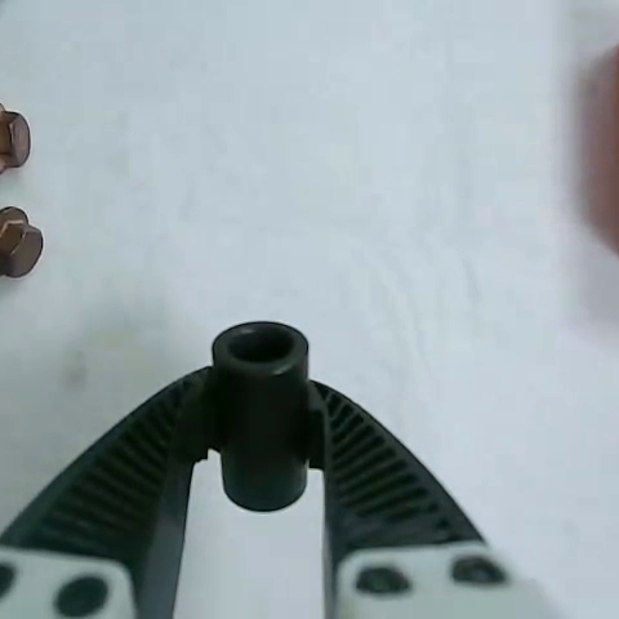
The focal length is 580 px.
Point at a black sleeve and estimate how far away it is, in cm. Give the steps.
Position in the image: (262, 413)
Edges: (263, 323), (263, 511)
Span in pixels = 511 - 323 = 188 px
Real span ≈ 4.2 cm
Distance from the camera = focal length * real span / span in pixels = 580 * 4.2 / 188 = 13.0 cm
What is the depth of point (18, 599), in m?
0.07
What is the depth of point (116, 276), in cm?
17.4
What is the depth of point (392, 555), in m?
0.08
